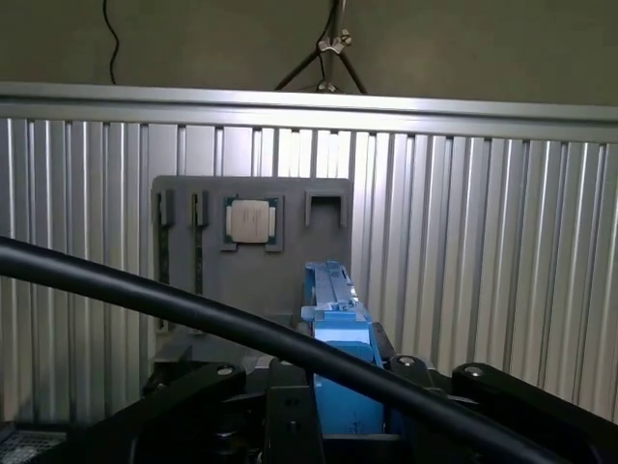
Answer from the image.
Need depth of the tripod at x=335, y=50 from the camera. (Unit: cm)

82.9cm

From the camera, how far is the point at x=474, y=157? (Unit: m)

0.395m

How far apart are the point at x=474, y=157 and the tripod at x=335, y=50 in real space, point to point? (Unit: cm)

55.3cm

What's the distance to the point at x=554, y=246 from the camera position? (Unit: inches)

15.9in

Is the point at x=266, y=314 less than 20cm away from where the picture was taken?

No

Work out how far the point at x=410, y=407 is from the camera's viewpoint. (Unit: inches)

3.1in

